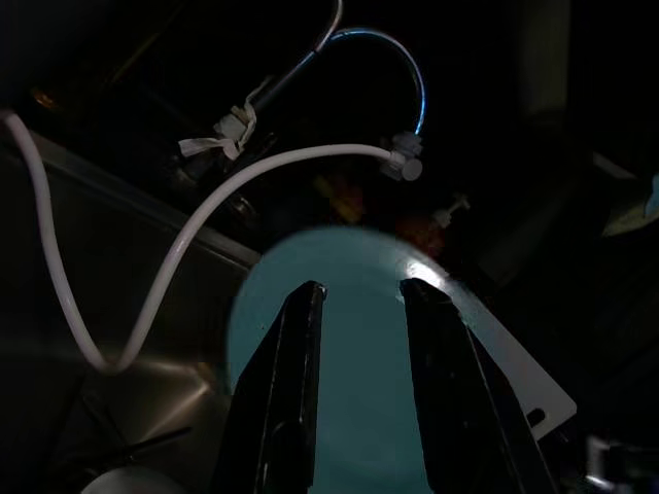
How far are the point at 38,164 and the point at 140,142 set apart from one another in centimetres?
12.0

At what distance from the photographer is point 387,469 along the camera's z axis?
7.49 inches

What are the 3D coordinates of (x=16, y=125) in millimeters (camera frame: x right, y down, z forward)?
(-226, -88, 299)

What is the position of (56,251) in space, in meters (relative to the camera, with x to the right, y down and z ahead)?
(-0.232, 0.003, 0.350)

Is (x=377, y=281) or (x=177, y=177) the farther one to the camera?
(x=177, y=177)

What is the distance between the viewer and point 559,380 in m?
0.753

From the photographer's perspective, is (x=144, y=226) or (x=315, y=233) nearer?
(x=315, y=233)

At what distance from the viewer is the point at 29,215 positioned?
0.344m

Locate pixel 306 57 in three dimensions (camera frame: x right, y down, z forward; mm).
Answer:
(-28, -199, 436)

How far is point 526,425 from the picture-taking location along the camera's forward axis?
0.214 ft

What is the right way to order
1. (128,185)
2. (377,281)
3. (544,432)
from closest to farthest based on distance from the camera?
1. (377,281)
2. (128,185)
3. (544,432)

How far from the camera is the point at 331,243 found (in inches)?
8.52

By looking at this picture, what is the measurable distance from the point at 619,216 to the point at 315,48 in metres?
0.507

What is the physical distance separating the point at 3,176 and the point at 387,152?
1.092 ft

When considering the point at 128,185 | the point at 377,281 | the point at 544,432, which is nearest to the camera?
the point at 377,281

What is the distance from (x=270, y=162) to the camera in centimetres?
36.1

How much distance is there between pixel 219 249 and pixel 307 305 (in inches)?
16.15

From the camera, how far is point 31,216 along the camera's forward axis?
346 millimetres

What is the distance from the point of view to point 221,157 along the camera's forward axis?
45.7cm

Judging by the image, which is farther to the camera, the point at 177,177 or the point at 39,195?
the point at 177,177

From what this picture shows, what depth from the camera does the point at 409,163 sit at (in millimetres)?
485

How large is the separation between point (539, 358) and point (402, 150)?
20.67 inches

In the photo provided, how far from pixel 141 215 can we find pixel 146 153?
6.4 cm
